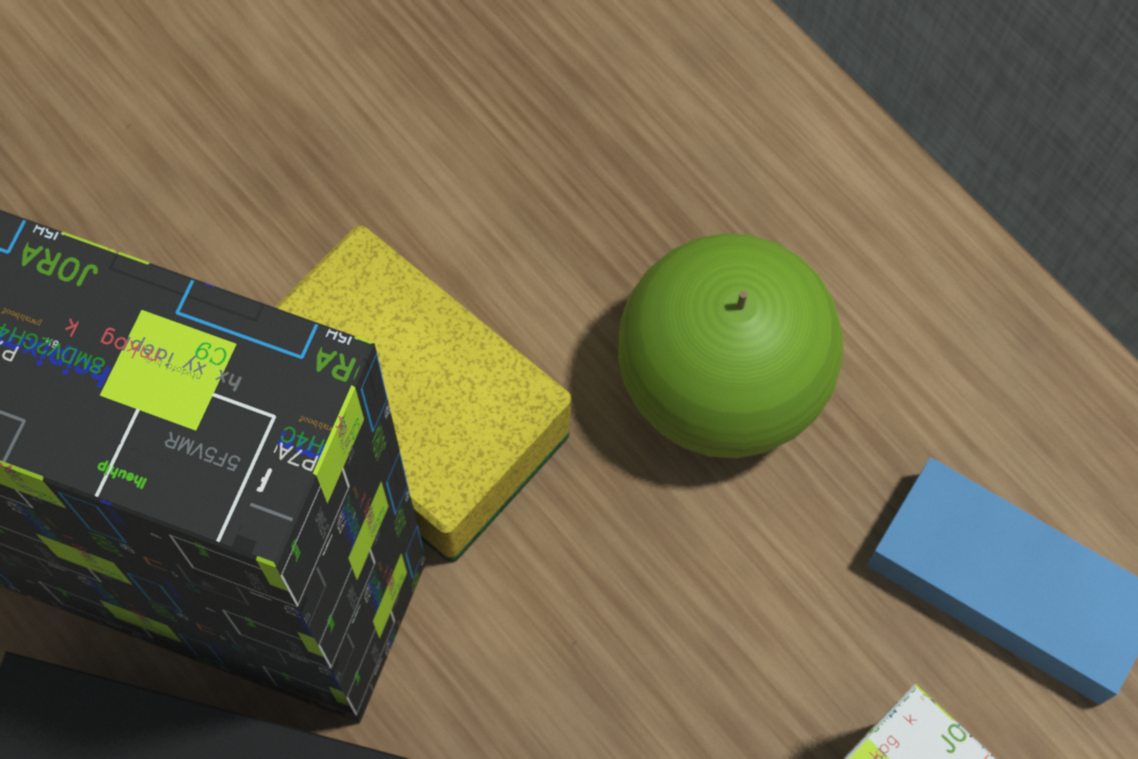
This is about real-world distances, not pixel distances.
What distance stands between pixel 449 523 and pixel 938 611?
17.0 cm

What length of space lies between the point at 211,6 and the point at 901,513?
0.322 meters

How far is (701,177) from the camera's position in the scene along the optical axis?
0.686 m

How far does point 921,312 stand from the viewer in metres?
0.669

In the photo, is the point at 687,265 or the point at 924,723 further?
the point at 687,265

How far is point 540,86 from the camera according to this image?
0.699m

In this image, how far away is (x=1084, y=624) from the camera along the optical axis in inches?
24.04

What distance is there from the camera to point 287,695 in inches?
24.30

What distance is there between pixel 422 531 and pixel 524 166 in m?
0.148

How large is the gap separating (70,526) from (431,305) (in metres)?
0.183

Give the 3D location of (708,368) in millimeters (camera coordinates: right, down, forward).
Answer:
(44, -4, 592)

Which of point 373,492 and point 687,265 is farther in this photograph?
point 687,265

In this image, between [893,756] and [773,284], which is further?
[773,284]

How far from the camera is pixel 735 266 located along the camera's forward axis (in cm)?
60.1

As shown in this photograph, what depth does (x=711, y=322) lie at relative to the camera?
0.593m

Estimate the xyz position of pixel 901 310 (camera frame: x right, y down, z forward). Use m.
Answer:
(0.119, -0.025, 0.669)

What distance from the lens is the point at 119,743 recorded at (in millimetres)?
568

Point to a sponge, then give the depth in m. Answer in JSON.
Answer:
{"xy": [440, 387], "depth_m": 0.613}
